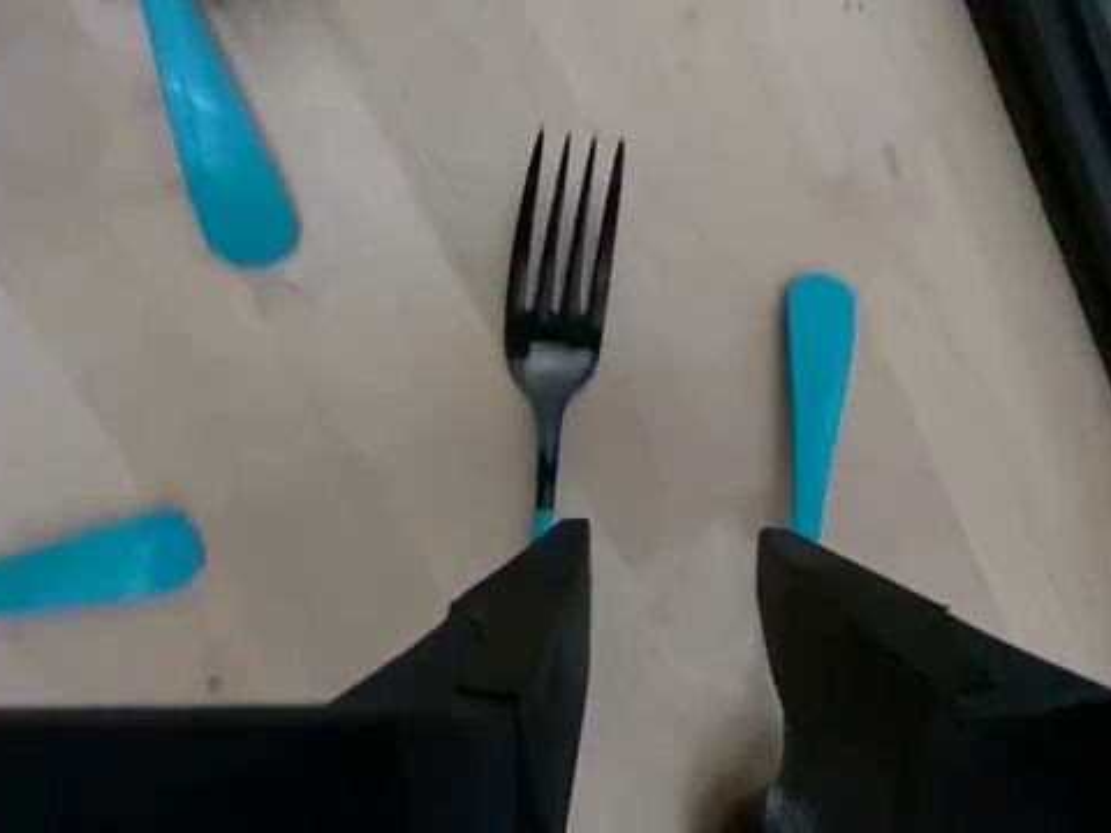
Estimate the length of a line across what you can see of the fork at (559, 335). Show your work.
Physical size: about 2.5 cm
Opposite edges: (504, 329), (601, 340)
Size in pixels = sqrt((601 - 504)^2 + (340 - 329)^2) = 98 px
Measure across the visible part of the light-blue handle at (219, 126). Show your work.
Physical size: about 1.8 cm
Opposite edges: (177, 142), (251, 115)
Size in pixels = sqrt((251 - 177)^2 + (142 - 115)^2) = 79 px
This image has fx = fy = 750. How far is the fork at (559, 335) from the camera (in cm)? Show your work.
Depth = focal length * physical size / size in pixels = 750 * 2.5 / 98 = 19.1 cm
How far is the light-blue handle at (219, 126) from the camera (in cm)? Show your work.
Depth = focal length * physical size / size in pixels = 750 * 1.8 / 79 = 17.1 cm
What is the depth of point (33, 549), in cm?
18.0
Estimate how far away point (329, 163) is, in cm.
18.2
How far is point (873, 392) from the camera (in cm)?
21.6
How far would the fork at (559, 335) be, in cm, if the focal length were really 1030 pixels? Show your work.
Depth = focal length * physical size / size in pixels = 1030 * 2.5 / 98 = 26.3 cm
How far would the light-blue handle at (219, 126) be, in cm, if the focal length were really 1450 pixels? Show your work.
Depth = focal length * physical size / size in pixels = 1450 * 1.8 / 79 = 33.0 cm
